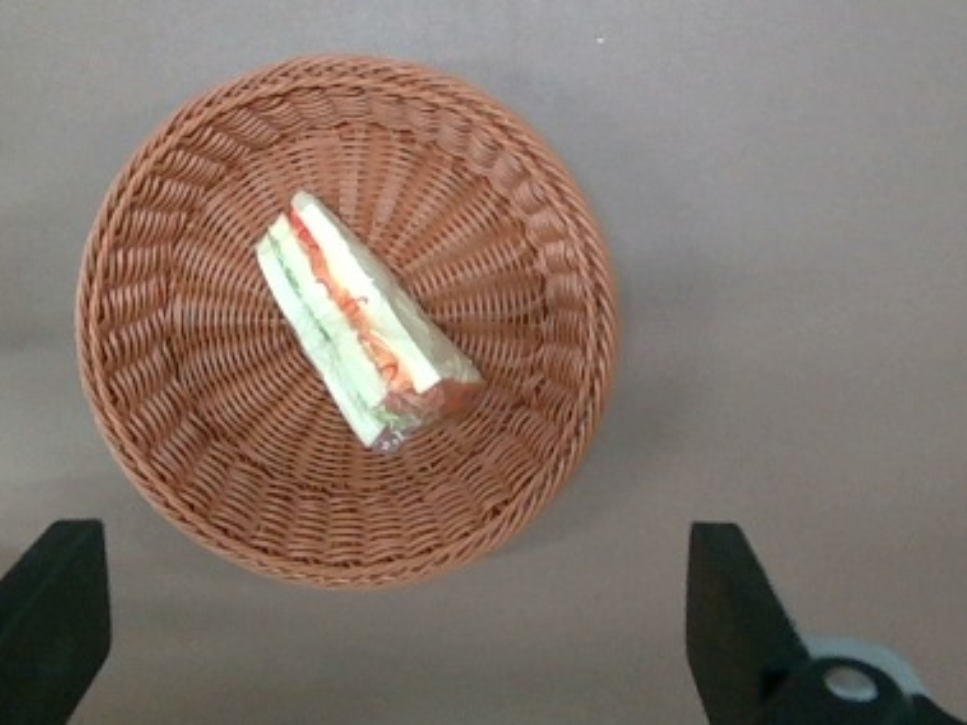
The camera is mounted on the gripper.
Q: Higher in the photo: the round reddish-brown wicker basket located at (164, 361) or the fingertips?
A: The round reddish-brown wicker basket located at (164, 361) is higher in the photo.
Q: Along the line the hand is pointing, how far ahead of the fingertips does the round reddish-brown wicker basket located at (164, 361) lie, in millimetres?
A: Roughly 403 millimetres.
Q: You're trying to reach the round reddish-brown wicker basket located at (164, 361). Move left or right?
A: Left, judging by the image.
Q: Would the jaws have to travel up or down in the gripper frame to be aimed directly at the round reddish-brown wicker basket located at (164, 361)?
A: Move down.
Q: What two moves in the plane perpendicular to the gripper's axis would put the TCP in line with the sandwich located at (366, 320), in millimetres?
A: Move the gripper 42 millimetres to the left and 52 millimetres down.
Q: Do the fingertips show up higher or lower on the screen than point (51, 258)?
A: In the image, the fingertips appear lower than point (51, 258).
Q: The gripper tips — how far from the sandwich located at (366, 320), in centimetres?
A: 33.1 centimetres.
